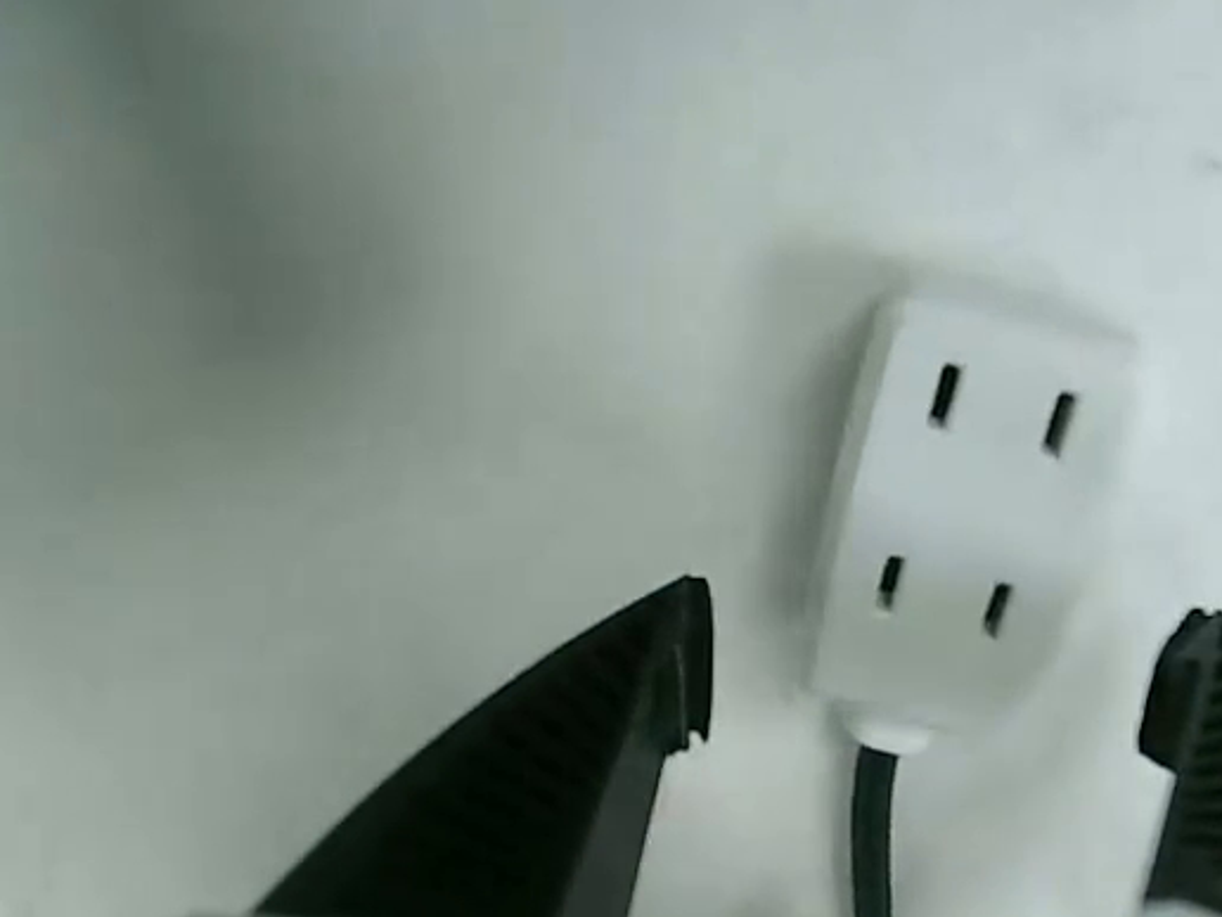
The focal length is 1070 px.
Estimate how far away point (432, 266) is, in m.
0.161
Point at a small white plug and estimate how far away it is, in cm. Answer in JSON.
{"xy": [929, 671], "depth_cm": 15.0}
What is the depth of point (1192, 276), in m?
0.139
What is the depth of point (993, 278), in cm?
14.4
